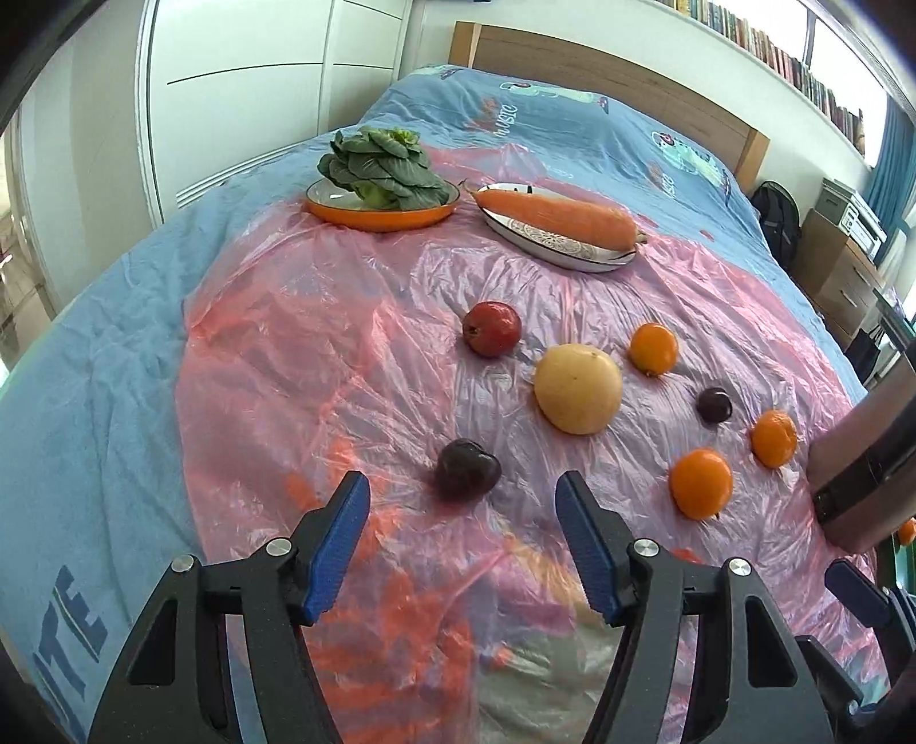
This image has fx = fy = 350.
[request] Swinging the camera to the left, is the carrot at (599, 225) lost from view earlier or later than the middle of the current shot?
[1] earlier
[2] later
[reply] [1]
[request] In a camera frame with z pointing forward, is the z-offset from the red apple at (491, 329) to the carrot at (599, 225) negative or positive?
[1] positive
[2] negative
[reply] [1]
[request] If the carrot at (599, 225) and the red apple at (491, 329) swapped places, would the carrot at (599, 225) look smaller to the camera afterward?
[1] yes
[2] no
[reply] [2]
